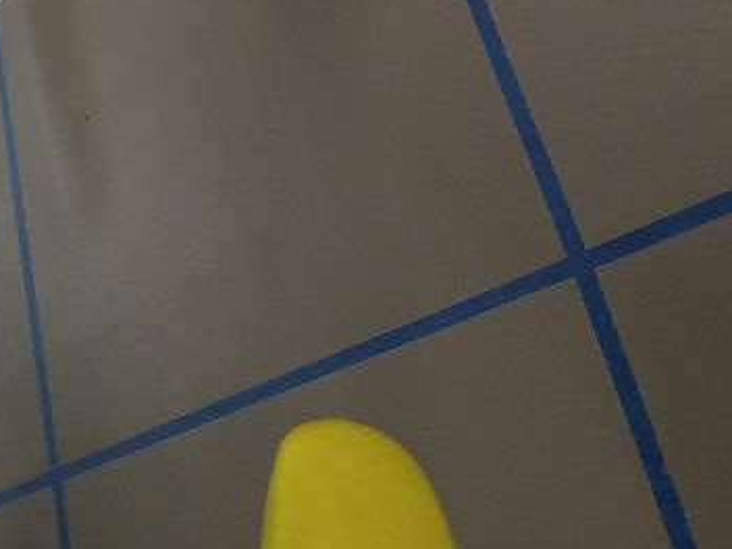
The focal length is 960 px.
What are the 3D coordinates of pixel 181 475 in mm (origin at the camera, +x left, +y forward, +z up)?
(117, 609, -128)

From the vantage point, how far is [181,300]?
629 millimetres

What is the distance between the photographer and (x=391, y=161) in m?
0.56

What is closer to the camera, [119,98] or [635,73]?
[635,73]

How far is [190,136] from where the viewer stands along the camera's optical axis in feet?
2.11

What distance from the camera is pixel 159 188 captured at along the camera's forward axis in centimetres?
65.5

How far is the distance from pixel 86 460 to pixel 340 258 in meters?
0.24

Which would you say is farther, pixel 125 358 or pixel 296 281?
pixel 125 358

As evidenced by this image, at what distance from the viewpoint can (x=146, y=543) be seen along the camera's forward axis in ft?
2.03

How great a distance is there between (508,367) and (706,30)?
0.19 meters

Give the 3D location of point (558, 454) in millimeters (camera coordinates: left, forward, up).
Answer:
(-92, 484, -87)

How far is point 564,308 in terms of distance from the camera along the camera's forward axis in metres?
0.49

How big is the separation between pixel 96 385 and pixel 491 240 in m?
0.31

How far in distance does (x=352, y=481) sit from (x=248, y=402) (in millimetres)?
439

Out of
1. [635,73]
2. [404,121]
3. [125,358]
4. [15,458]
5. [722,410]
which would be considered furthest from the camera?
[15,458]

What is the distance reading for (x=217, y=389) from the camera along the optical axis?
603mm

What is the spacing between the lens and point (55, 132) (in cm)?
72.4

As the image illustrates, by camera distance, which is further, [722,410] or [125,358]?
[125,358]

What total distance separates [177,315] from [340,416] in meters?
0.14

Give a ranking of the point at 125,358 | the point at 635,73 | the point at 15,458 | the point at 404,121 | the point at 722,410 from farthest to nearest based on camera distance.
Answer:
the point at 15,458 > the point at 125,358 > the point at 404,121 > the point at 635,73 > the point at 722,410

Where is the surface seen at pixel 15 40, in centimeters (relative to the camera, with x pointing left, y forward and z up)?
(29.2, 76.8, 19.5)

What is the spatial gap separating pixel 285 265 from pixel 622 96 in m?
0.22

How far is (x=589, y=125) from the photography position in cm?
49.6
